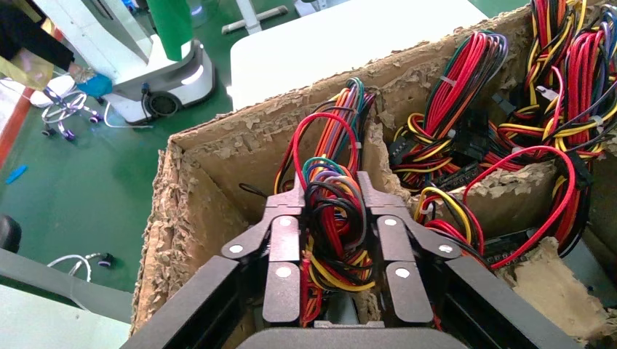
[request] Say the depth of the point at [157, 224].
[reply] 7.1 inches
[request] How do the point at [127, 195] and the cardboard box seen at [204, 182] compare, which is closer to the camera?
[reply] the cardboard box seen at [204, 182]
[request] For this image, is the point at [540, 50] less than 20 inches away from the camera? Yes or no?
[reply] yes
